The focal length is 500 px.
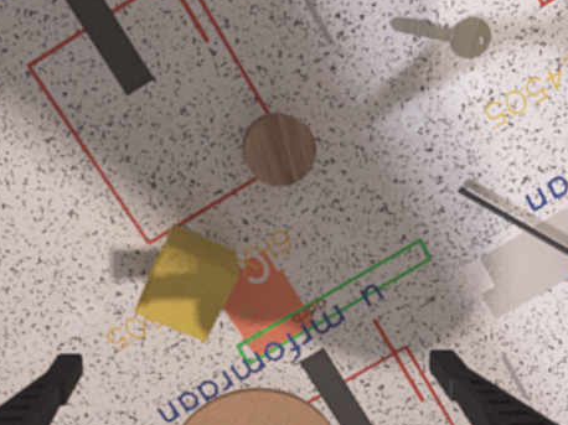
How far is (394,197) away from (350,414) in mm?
127

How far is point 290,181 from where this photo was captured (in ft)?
0.777

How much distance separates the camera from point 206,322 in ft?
0.766

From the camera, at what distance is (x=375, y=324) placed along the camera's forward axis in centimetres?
28.5

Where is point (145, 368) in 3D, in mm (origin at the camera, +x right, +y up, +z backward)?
(-76, -85, -275)

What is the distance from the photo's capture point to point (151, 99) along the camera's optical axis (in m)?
0.241

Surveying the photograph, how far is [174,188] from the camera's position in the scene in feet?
0.830

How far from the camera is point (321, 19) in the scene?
9.55 inches

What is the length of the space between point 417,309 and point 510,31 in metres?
0.151

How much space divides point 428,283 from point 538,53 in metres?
0.130

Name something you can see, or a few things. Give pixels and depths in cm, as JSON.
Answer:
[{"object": "block", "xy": [189, 283], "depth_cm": 22.8}, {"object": "cylinder", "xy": [279, 149], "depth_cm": 23.3}, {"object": "key", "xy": [455, 35], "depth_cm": 25.0}]

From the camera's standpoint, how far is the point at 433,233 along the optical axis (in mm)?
276

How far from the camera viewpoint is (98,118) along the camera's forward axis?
24.0 centimetres

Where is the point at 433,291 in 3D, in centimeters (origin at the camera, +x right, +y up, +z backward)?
(8.0, -4.3, -28.4)

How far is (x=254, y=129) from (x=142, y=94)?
6.1 cm
